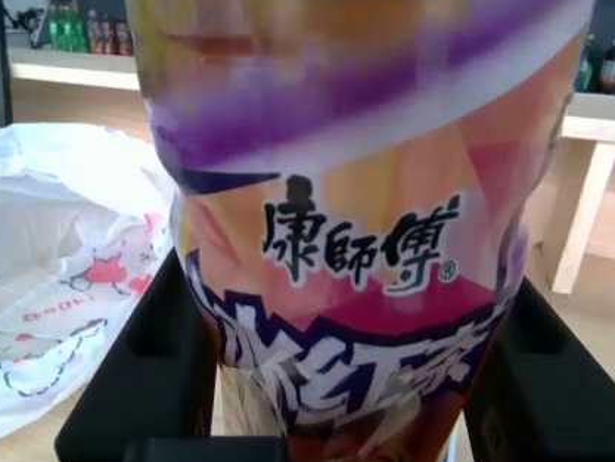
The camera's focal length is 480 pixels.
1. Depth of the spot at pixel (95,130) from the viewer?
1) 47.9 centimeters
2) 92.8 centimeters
1) 47.9 centimeters
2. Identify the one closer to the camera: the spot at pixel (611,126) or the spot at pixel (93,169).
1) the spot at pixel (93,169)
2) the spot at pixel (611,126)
2) the spot at pixel (611,126)
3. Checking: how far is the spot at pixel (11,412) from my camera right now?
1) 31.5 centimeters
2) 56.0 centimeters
1) 31.5 centimeters
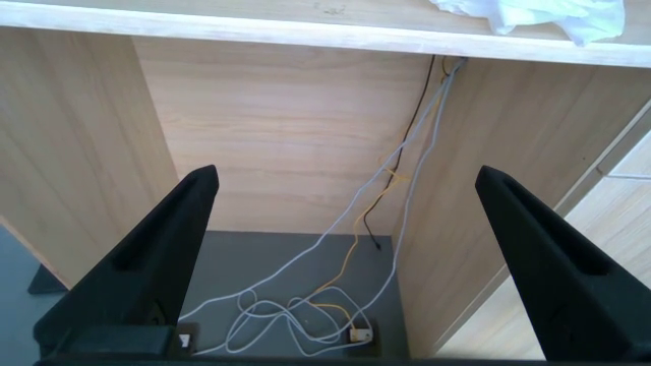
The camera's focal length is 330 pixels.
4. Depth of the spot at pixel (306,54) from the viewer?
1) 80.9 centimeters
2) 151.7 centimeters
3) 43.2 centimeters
1) 80.9 centimeters
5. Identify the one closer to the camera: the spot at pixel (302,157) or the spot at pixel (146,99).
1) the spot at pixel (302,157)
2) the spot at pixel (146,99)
2) the spot at pixel (146,99)
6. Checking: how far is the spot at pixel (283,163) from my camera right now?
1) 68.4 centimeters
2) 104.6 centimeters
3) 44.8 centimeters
2) 104.6 centimeters
